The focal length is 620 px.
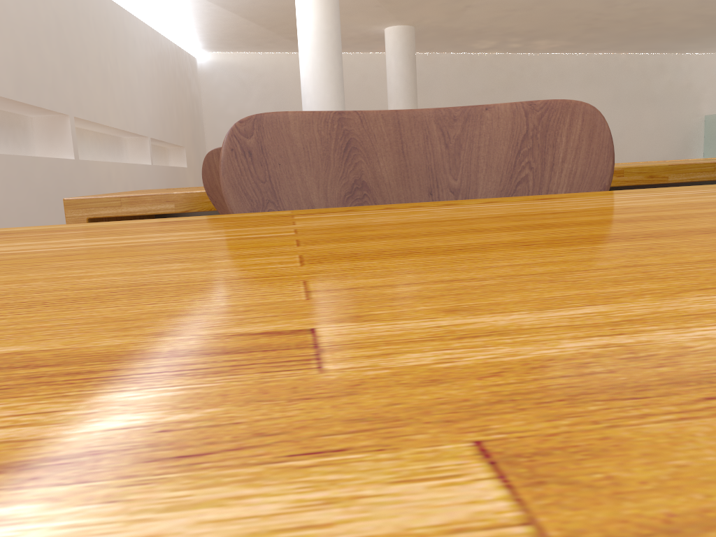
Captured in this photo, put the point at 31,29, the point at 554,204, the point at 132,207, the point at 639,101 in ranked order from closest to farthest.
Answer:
the point at 554,204 → the point at 132,207 → the point at 31,29 → the point at 639,101

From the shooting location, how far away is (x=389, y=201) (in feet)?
2.01

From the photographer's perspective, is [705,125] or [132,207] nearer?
[132,207]

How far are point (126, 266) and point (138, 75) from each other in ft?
19.7

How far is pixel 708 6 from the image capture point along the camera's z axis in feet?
26.4

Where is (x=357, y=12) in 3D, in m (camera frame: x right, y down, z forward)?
(0.00, -3.26, 7.91)

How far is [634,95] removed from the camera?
35.8 feet

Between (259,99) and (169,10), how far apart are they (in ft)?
9.32

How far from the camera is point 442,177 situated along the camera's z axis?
620 mm

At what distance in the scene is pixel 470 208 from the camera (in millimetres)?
373

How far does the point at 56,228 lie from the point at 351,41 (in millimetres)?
9690

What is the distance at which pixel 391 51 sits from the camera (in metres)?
8.67

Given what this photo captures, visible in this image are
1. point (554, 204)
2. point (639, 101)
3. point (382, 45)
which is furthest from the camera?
point (639, 101)

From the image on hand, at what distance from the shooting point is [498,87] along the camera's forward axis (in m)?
10.6

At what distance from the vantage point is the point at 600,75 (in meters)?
10.8

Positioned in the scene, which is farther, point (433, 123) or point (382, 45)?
point (382, 45)

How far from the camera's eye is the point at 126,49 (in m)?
5.23

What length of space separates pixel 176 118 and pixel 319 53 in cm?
243

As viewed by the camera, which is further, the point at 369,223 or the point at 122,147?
the point at 122,147

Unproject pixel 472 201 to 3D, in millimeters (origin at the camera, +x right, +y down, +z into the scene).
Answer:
(80, -47, 435)

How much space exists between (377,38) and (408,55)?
2.98 feet

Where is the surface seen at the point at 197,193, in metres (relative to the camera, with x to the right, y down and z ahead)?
(-0.37, -0.17, 1.44)

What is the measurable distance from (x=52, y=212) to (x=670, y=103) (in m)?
10.8
